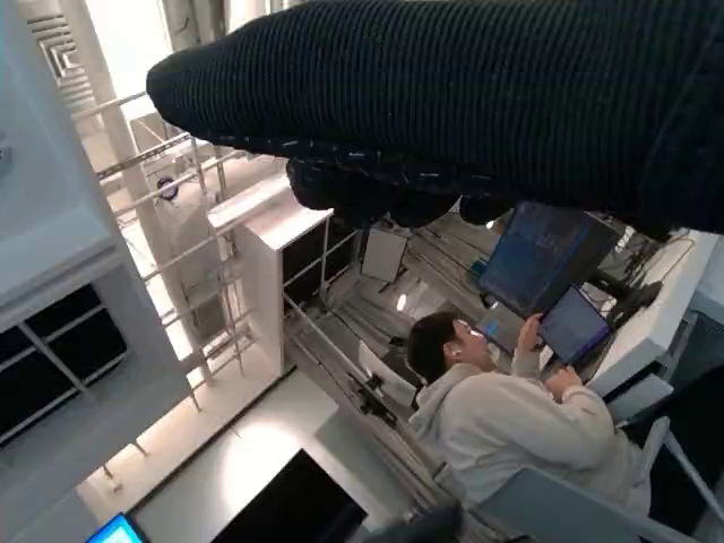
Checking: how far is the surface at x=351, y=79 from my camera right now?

0.066 meters.

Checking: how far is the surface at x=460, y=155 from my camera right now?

0.064 meters.

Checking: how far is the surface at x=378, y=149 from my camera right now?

0.070 meters.

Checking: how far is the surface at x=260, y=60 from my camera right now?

0.073 meters.

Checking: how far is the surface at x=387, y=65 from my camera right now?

0.063 meters.

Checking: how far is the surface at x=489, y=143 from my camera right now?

0.061 meters.

